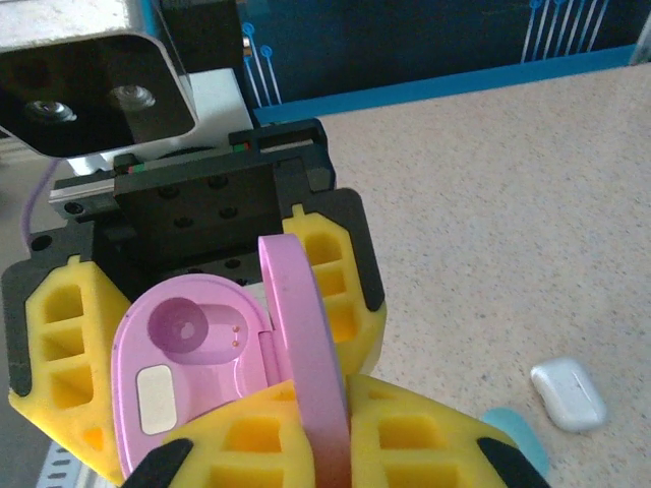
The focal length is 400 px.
is the case at x=189, y=336 on the gripper's right side Answer: Nope.
Could you tell me the side and height adjustment to line the gripper up with the raised lid at x=305, y=336? Answer: Just 0.5 cm left and 2.6 cm up.
Along the viewing direction, how far away is the raised lid at x=305, y=336? Answer: The camera is 7.2 cm from the raised lid at x=305, y=336.
